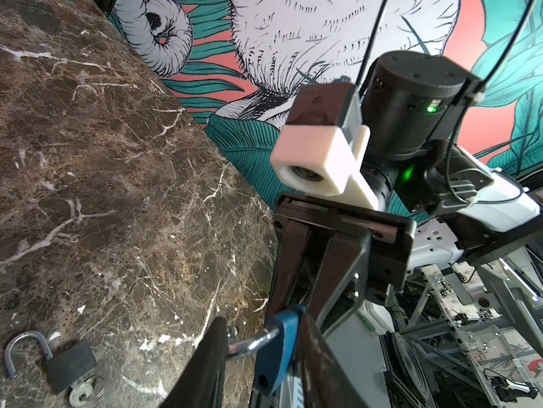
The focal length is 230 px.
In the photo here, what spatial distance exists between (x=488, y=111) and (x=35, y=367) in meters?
0.874

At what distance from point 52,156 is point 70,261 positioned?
0.136 metres

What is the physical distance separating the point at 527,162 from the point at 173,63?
0.947 meters

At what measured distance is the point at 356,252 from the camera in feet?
0.477

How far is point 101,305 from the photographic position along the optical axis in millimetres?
251

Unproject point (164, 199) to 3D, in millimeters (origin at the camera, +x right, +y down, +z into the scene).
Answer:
(-189, -8, 391)

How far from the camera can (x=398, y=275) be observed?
0.164m

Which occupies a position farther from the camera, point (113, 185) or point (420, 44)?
point (420, 44)

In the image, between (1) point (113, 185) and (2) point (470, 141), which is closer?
(1) point (113, 185)

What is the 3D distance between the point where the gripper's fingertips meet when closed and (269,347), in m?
0.038

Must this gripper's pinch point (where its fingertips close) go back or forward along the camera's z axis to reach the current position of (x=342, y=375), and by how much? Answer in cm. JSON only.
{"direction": "back", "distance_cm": 2.9}

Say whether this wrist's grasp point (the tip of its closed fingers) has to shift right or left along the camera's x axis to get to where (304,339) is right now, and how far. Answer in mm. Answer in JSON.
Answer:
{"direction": "right", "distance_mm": 18}

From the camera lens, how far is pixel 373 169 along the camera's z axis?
0.201 m

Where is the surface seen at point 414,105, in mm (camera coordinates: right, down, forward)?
(99, -64, 162)

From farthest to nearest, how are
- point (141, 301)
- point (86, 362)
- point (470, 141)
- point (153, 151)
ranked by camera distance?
1. point (470, 141)
2. point (153, 151)
3. point (141, 301)
4. point (86, 362)

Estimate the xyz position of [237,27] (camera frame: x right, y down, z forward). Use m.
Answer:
(-0.086, -0.408, 0.549)

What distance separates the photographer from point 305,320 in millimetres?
90

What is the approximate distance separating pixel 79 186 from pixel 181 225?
0.502ft

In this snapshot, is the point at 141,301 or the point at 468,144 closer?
the point at 141,301

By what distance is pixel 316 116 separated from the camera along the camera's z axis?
0.108 m

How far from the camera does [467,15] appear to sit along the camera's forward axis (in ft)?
1.573

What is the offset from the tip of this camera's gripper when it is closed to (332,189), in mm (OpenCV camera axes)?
(36, -55, 21)

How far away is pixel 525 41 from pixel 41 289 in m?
0.887

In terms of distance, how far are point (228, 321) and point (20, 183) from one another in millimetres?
321

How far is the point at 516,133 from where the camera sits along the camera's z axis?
57.6cm

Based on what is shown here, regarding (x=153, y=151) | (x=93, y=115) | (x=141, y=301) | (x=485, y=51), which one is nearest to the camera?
(x=141, y=301)

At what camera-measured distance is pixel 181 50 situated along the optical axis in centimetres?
59.2
